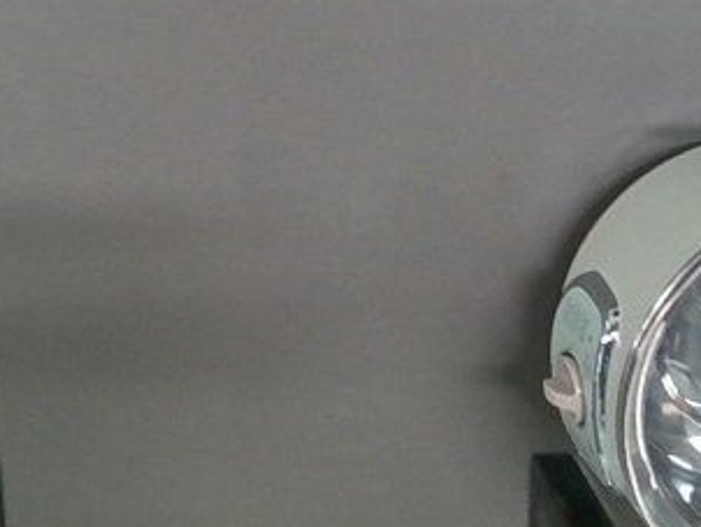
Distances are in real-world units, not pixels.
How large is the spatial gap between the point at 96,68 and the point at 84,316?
0.16 metres

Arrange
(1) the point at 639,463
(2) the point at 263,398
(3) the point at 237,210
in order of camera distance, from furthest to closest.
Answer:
(2) the point at 263,398 → (3) the point at 237,210 → (1) the point at 639,463

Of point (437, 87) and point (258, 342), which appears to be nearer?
point (437, 87)

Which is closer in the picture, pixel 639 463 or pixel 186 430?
pixel 639 463

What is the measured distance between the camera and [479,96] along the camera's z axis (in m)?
0.55

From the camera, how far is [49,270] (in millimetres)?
573

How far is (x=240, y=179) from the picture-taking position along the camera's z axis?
560 millimetres

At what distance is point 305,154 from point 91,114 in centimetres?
13.4

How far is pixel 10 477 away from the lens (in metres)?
0.62

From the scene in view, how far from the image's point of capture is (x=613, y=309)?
1.636 ft

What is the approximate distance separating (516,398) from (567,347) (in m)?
0.09

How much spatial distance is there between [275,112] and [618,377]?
249mm

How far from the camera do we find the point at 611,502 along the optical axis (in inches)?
25.25

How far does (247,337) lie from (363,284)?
8.4 centimetres

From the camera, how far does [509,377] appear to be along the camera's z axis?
61.1 centimetres

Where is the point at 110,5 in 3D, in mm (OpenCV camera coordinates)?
(-145, -155, 522)

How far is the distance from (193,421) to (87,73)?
0.24 m

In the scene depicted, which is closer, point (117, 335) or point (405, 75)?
point (405, 75)

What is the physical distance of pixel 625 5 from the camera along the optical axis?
21.16 inches

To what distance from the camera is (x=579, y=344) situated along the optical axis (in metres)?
0.52

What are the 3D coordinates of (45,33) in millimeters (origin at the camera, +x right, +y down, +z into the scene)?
(-185, -139, 525)

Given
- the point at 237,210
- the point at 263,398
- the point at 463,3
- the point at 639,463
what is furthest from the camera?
the point at 263,398

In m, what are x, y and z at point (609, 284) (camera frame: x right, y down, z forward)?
(0.144, 0.011, 0.512)
